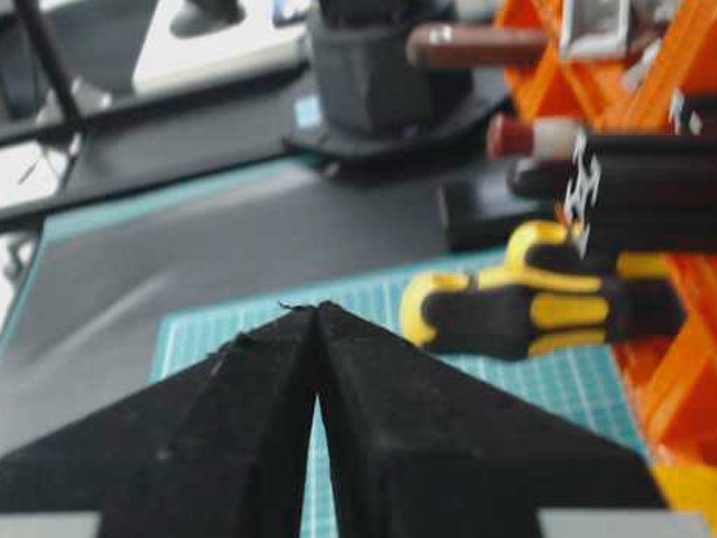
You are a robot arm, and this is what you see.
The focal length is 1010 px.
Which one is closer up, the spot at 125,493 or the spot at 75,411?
the spot at 125,493

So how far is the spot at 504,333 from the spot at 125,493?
239 millimeters

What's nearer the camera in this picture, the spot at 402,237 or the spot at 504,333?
the spot at 504,333

